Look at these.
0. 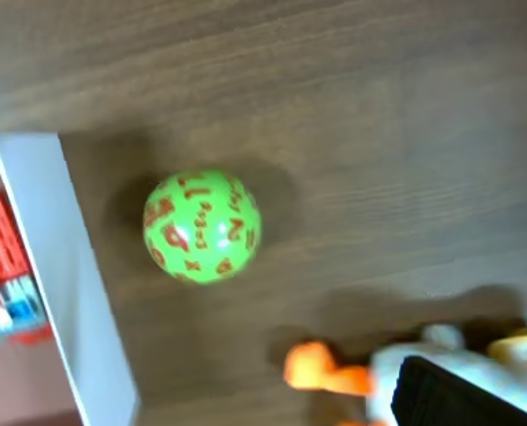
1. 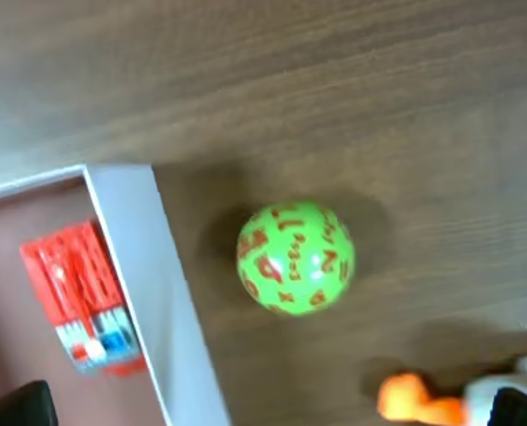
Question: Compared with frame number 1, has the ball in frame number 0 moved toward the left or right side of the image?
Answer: Left.

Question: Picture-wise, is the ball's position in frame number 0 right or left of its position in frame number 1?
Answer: Left.

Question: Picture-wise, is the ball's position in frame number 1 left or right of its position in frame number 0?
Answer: Right.

